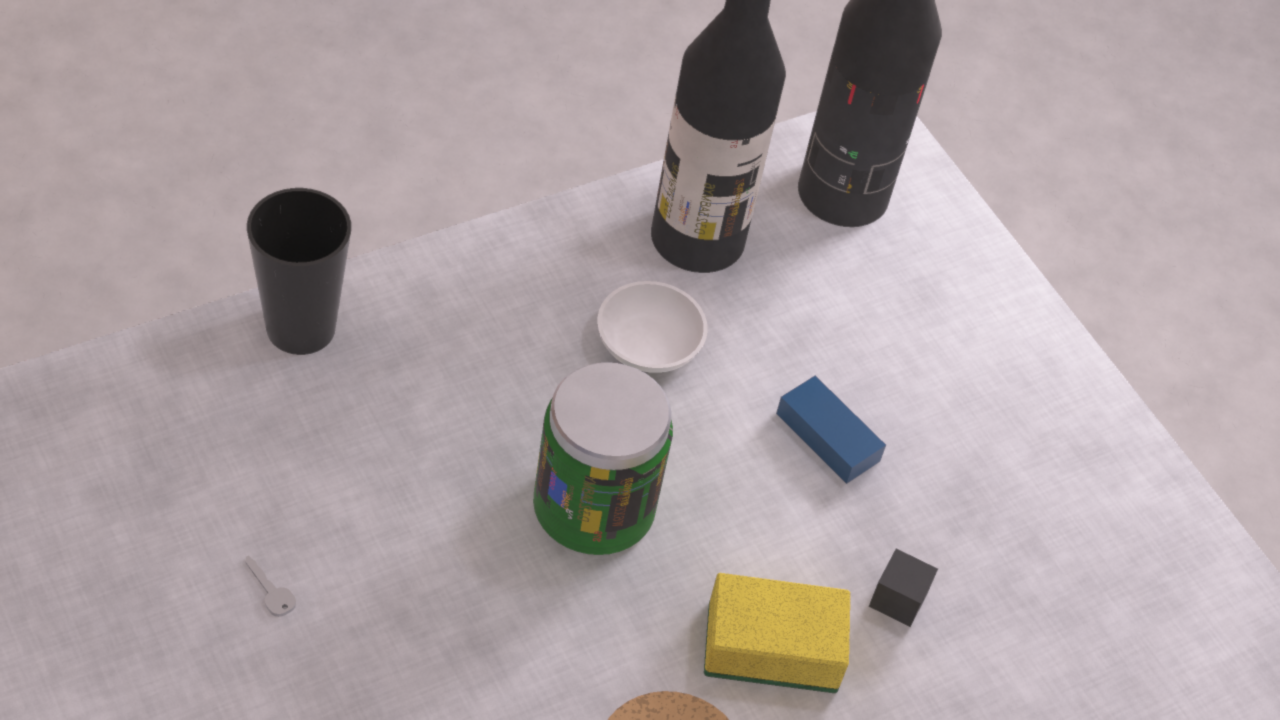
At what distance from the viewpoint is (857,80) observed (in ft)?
5.121

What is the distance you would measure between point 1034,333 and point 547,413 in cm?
43.9

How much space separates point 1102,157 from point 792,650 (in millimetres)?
1469

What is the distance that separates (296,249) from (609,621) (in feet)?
1.179

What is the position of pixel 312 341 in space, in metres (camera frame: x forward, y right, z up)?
(1.528, -0.239, 0.014)

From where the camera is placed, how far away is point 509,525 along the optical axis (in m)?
1.470

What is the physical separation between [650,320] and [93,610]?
1.531 ft

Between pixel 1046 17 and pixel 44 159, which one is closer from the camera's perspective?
pixel 44 159

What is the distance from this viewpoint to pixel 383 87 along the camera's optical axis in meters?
2.620

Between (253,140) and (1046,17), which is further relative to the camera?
(1046,17)

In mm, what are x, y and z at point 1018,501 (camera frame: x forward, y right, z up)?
(1535, 278, -104)

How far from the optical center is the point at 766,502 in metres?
1.508

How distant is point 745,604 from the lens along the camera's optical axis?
1406mm

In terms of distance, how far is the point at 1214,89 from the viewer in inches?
110.20

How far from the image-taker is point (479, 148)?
257.6cm

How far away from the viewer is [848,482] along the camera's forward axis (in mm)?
1527
